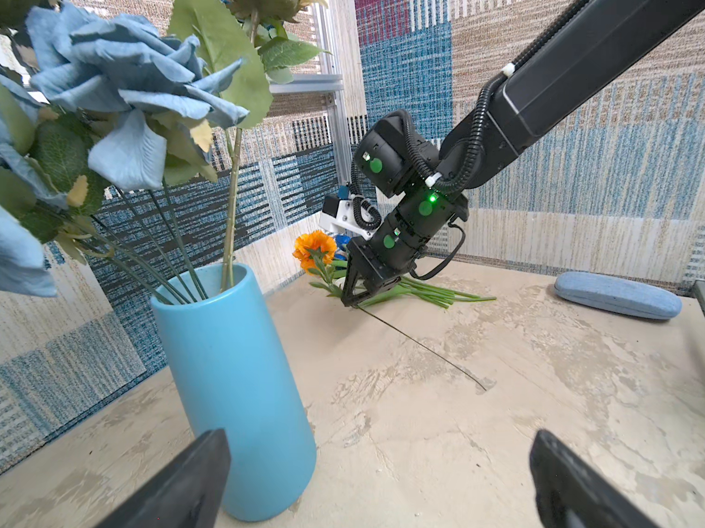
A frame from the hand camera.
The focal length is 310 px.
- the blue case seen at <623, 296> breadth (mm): 53
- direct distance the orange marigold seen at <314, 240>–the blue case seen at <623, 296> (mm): 499
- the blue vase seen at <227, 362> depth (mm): 231
